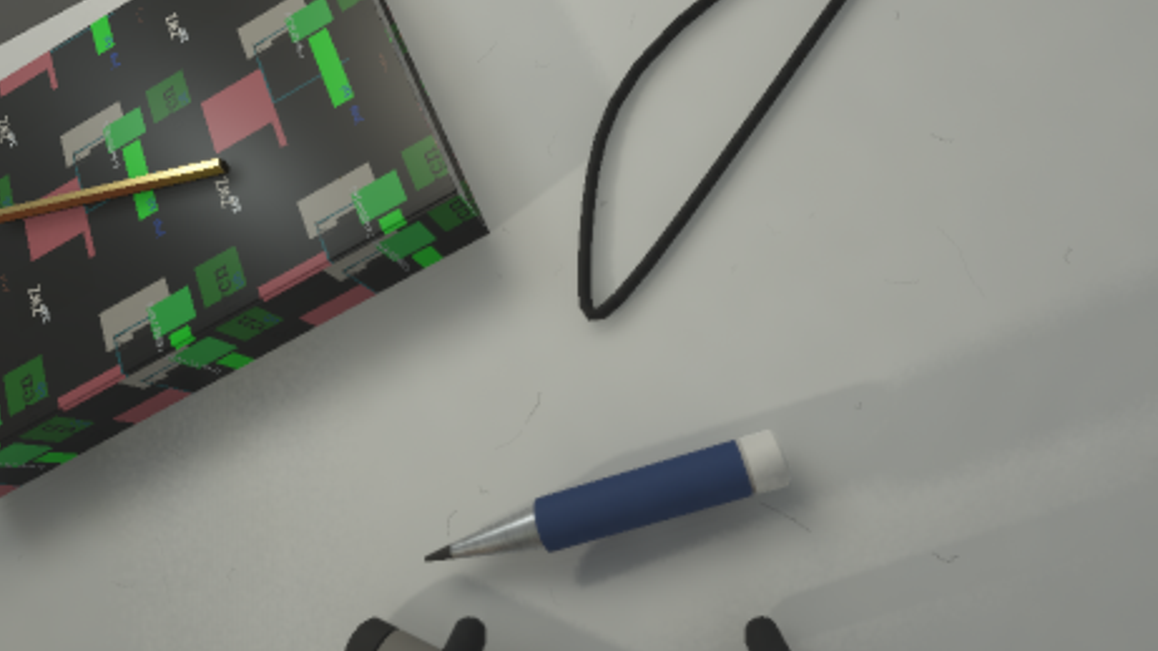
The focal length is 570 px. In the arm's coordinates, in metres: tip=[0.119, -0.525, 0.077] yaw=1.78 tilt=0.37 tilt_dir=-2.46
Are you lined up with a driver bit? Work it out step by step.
Driver bit: at (111, 192)
Spot straight below the gripper: (620, 627)
Error right in the picture ~ -0.145 m
Error up in the picture ~ 0.120 m
Picture right, in the arm's axes = (cos(yaw), sin(yaw)) = (cos(1.78), sin(1.78)) = (-0.208, 0.978)
Picture up, in the arm's axes = (-sin(yaw), cos(yaw)) = (-0.978, -0.208)
Move = error right * picture right + error up * picture up = -0.145 * (-0.208, 0.978) + 0.120 * (-0.978, -0.208) = (-0.087, -0.167) m
Goal = tip + move = (0.119, -0.525) + (-0.087, -0.167) = (0.032, -0.692) m
Distance to move = sqrt((-0.087)**2 + (-0.167)**2) = 0.188 m
Lined up (within 0.02 m)? 0.188 >= 0.02, so no
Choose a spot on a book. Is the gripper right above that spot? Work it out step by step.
Book: at (204, 252)
Spot straight below the gripper: (620, 627)
Error right in the picture ~ -0.113 m
Error up in the picture ~ 0.100 m
Picture right, in the arm's axes = (cos(yaw), sin(yaw)) = (cos(1.78), sin(1.78)) = (-0.208, 0.978)
Picture up, in the arm's axes = (-sin(yaw), cos(yaw)) = (-0.978, -0.208)
Move = error right * picture right + error up * picture up = -0.113 * (-0.208, 0.978) + 0.100 * (-0.978, -0.208) = (-0.074, -0.131) m
Goal = tip + move = (0.119, -0.525) + (-0.074, -0.131) = (0.045, -0.656) m
Distance to move = sqrt((-0.074)**2 + (-0.131)**2) = 0.150 m
Lined up (within 0.02 m)? 0.150 >= 0.02, so no
